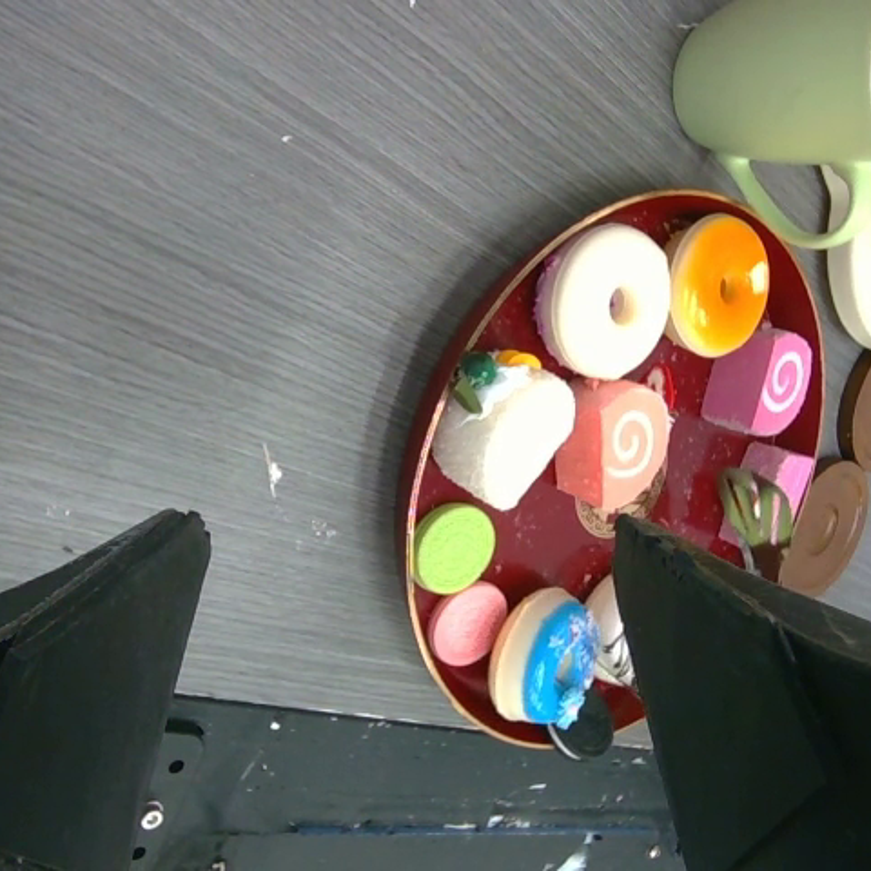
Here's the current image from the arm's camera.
Keeping the blue donut located at (561, 657) where it is, which way must the orange donut located at (719, 267) be moved to reach it, right or left?
=> Left
Is the pale green mug to the right of the blue donut located at (561, 657) or to the left of it, in the image?
=> Right
Straight-line check: does the white donut located at (603, 343) lie more than 90 mm from the fingertips?
=> Yes
In the image, is the blue donut located at (561, 657) up or down from the orange donut located at (719, 267)?
=> Down
On screen, must the blue donut located at (561, 657) move down or up to reach the pale green mug?
=> Up
Would the gripper fingertips undershoot the blue donut located at (561, 657) given a forward move of 100 mm?
=> No
